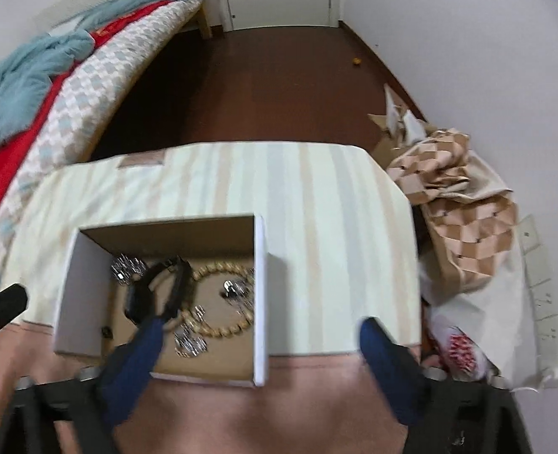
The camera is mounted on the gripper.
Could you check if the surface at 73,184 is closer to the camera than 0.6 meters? yes
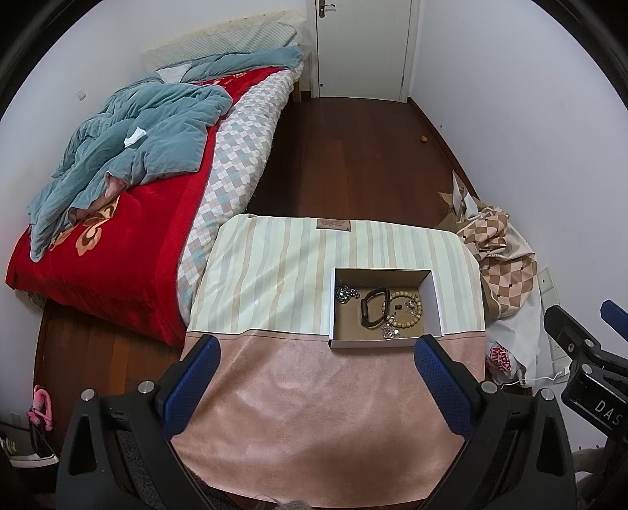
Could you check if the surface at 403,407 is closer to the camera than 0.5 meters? yes
